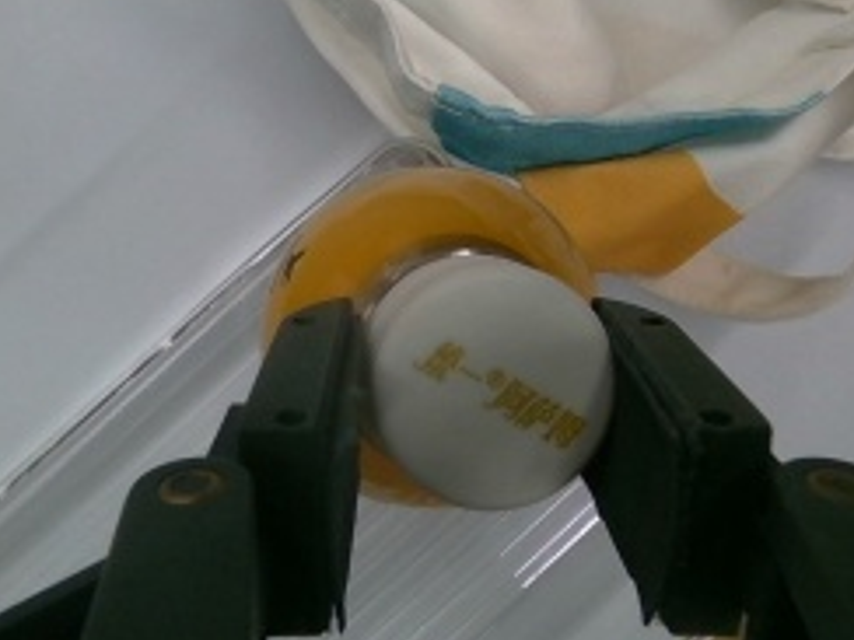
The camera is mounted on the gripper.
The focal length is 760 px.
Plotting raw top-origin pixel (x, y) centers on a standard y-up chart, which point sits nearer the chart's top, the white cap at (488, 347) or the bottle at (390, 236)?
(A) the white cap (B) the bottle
A
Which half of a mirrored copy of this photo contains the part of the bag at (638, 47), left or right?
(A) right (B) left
B
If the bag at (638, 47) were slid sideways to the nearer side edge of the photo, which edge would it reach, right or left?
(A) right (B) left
A
